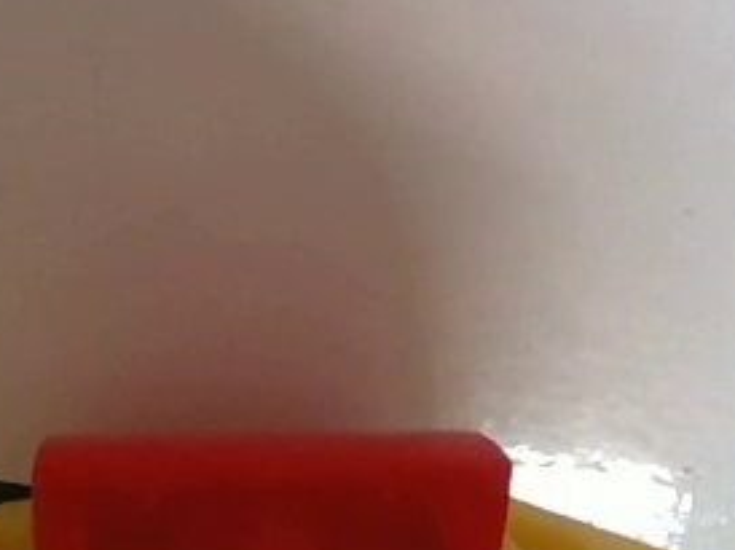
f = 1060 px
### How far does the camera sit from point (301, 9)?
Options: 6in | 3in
3in

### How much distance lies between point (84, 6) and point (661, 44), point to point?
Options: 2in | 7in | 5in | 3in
2in

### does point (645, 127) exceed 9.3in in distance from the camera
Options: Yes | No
No

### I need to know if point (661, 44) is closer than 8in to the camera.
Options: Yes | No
Yes

